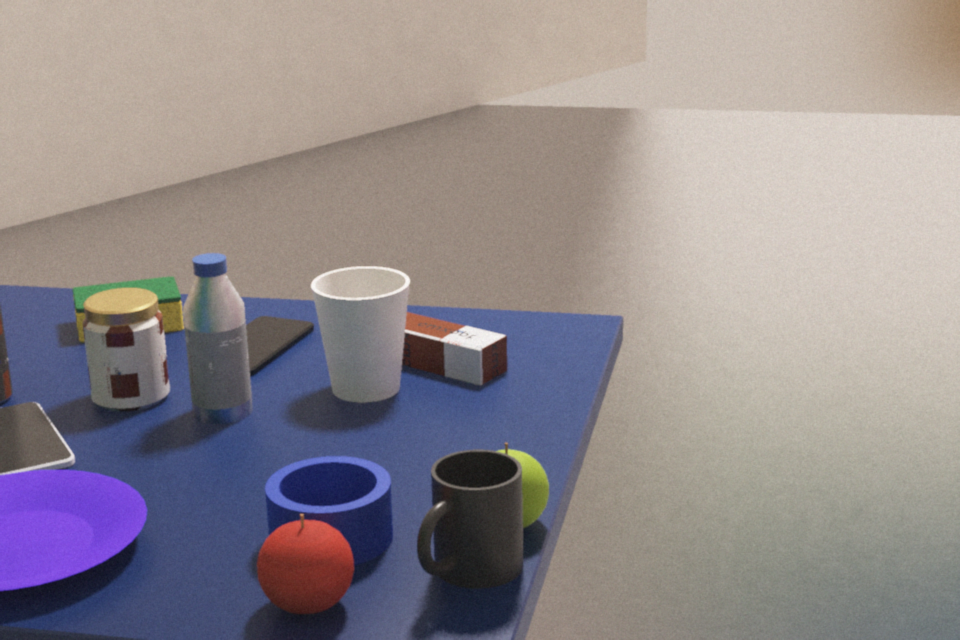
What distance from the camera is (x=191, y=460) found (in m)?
1.381

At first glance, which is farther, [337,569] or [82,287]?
[82,287]

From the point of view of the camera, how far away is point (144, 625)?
1129 millimetres

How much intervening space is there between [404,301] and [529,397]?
0.490 ft

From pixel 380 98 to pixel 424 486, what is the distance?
13.913ft

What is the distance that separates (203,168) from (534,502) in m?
3.907

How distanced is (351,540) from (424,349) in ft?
1.259

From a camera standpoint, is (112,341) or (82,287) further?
(82,287)

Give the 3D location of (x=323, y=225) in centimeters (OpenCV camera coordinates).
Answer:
(-44.2, -26.7, 445.9)

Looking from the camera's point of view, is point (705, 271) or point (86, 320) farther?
point (705, 271)

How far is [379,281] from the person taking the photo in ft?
4.995

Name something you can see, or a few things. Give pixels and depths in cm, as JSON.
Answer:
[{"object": "cup", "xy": [362, 330], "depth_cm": 145.5}]

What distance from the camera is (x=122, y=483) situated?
129.7 centimetres

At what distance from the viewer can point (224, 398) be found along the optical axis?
1443 mm

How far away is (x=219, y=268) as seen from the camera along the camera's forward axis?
1.416m

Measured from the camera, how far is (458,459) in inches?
47.07

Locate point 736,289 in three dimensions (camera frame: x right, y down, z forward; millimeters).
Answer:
(631, -75, 3883)

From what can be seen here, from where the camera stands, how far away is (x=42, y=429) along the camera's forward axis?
143.0cm
